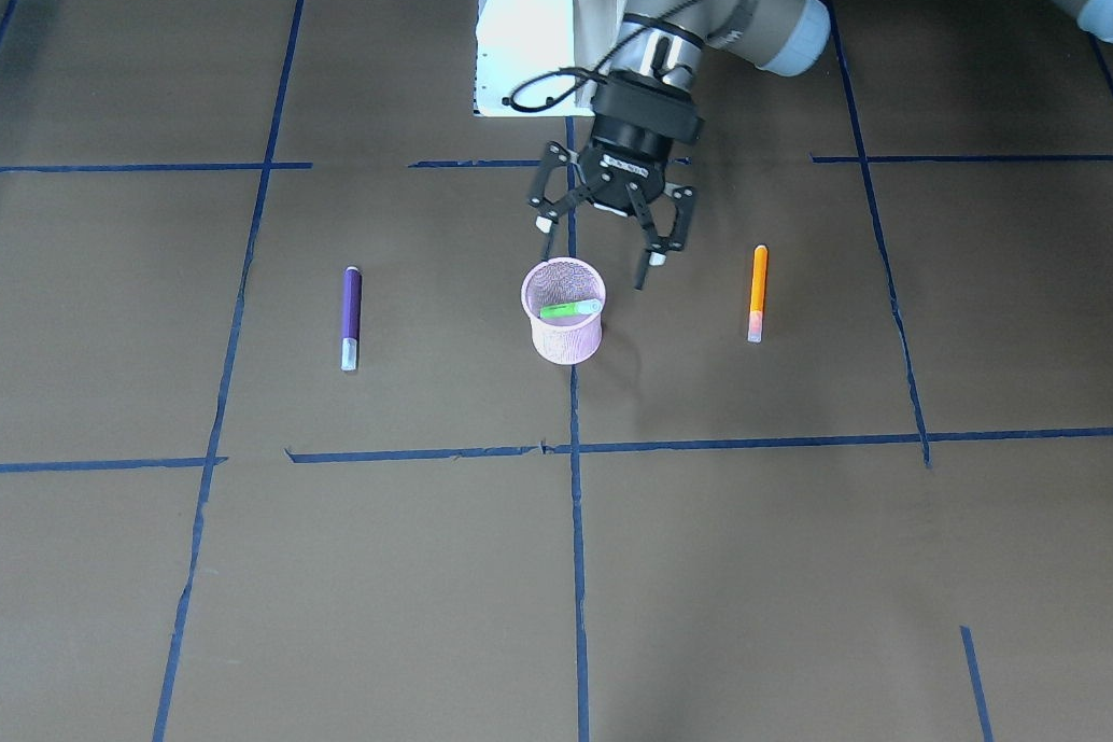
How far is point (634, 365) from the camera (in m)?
0.880
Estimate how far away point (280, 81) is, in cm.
102.2
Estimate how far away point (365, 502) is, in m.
0.803
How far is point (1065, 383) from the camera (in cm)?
89.4
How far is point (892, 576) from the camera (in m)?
0.789
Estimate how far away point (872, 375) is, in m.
0.885
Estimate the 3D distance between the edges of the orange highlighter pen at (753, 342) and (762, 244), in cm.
13.4
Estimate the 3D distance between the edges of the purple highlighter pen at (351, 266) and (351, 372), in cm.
13.3
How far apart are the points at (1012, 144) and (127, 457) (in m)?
1.186
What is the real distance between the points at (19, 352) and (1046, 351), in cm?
121.0
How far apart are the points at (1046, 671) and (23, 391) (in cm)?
114.2
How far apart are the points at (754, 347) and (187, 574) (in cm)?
66.0
